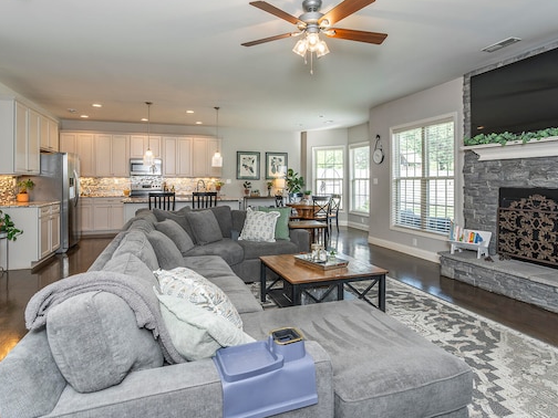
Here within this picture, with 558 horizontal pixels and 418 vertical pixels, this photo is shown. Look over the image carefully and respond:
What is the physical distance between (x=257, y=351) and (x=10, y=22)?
402 centimetres

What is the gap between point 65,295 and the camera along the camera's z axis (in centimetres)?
119

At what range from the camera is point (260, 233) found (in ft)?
15.4

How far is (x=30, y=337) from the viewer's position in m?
1.16

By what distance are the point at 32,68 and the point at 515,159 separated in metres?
6.30

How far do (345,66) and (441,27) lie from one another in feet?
4.51

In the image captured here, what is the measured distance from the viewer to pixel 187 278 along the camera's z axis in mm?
1787

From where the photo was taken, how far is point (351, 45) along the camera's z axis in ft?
13.1

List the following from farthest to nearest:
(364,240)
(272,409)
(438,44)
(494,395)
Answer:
(364,240) → (438,44) → (494,395) → (272,409)

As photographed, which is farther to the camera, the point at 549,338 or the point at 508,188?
the point at 508,188

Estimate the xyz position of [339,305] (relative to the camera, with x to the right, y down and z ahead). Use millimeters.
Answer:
(387, 618, 2294)

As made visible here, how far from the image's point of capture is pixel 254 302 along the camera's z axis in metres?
2.43

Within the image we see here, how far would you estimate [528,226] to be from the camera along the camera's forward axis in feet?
13.5

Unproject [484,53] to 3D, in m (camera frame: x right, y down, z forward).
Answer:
(2.46, -1.87, 4.24)

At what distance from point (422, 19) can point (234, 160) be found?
6.83 metres

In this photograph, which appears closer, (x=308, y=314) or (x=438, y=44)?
(x=308, y=314)

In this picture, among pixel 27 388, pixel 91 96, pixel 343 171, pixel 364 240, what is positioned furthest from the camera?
pixel 343 171

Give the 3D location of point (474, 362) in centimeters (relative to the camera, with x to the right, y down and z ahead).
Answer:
(137, 107, 251)

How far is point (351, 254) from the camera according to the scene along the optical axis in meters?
6.26

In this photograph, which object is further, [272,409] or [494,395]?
[494,395]

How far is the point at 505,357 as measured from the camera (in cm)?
258

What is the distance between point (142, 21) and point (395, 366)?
3593 millimetres

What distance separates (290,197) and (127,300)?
26.4 feet
